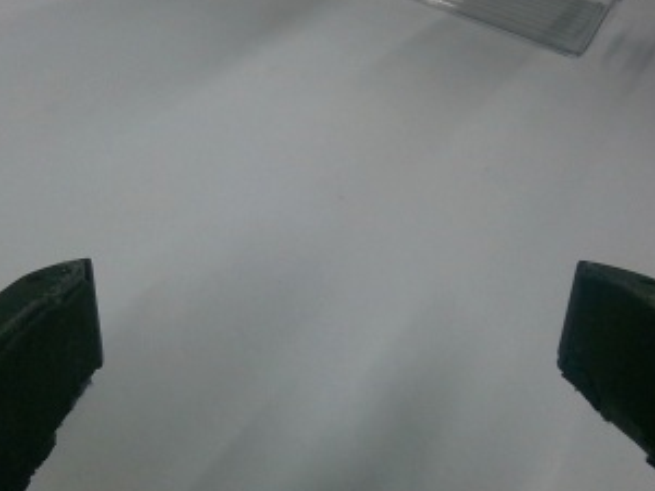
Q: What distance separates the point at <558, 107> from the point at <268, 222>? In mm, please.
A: 180 millimetres
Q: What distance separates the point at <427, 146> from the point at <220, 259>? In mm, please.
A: 118 millimetres
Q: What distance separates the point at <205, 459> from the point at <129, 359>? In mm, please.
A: 41 millimetres
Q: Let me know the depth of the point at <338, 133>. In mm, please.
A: 233 millimetres
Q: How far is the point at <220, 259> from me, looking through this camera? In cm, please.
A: 17.8 centimetres
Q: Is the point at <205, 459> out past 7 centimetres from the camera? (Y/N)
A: Y
